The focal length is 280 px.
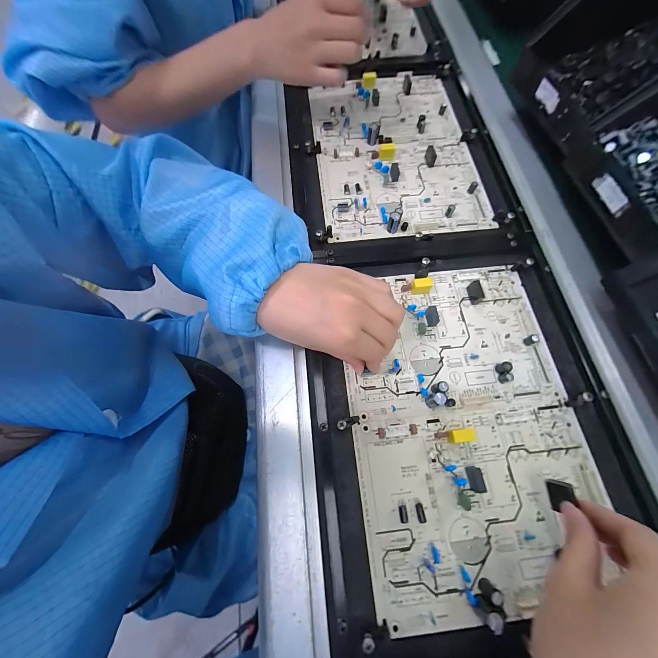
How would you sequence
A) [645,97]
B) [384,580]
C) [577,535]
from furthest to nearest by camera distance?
[645,97] → [384,580] → [577,535]

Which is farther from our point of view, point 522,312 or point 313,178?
point 313,178

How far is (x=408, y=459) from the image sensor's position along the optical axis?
0.777ft

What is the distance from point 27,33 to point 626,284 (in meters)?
0.621

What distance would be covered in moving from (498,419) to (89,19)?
0.560 meters

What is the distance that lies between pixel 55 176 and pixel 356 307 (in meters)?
0.254

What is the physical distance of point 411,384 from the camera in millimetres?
260

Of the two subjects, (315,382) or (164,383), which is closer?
(315,382)

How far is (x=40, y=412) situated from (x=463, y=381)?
32.0 cm

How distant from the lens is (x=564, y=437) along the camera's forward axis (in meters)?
0.243

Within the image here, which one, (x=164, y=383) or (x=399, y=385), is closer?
(x=399, y=385)

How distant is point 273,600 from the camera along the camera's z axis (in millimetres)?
195

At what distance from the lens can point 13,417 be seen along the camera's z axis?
0.537ft

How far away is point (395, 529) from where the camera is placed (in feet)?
0.716

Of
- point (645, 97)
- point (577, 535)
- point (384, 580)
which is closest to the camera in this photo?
point (577, 535)

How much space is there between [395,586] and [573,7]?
1.901 ft

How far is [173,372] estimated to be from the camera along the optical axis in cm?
33.0

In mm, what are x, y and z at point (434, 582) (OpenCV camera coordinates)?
(79, 190, 207)

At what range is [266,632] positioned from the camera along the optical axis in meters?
0.193

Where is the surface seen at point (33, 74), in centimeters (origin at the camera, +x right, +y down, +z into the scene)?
(-31.5, -27.1, 29.5)

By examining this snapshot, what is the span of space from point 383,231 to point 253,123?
0.252 m

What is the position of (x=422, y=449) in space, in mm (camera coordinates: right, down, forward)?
(81, 104, 240)

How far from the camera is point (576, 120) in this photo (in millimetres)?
290
